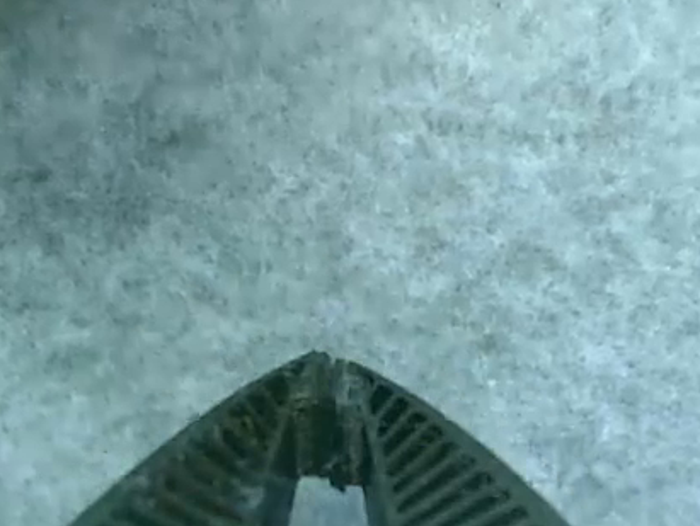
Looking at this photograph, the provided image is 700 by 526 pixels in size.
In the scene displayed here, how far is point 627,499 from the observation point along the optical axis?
0.424ft

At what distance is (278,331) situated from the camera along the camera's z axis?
14.4 centimetres

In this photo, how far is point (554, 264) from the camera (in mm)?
136

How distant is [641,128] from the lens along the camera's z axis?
0.135 meters

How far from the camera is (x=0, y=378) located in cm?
15.2

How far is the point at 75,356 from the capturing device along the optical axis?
5.91 inches

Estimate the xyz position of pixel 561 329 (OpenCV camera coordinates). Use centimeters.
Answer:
(3.7, 1.2, 13.4)

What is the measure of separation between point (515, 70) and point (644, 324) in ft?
0.169

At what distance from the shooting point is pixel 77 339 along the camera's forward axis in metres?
0.151

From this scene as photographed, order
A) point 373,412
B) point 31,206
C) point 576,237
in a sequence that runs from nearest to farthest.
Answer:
1. point 373,412
2. point 576,237
3. point 31,206

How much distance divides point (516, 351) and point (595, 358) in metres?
0.013

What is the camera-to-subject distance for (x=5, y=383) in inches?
5.99

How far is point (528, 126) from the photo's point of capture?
0.139 m

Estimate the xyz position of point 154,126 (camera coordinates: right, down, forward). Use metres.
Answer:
(-0.039, -0.027, 0.153)

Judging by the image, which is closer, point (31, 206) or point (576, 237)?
point (576, 237)

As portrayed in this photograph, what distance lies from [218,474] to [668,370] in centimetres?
7.8

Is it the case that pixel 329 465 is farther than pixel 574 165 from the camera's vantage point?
No

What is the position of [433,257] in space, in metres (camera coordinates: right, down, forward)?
(0.015, -0.001, 0.140)

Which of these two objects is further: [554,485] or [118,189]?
[118,189]

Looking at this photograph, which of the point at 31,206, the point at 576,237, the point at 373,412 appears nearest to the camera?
the point at 373,412

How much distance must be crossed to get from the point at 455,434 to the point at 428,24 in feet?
0.260

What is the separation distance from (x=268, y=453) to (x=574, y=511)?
59 mm
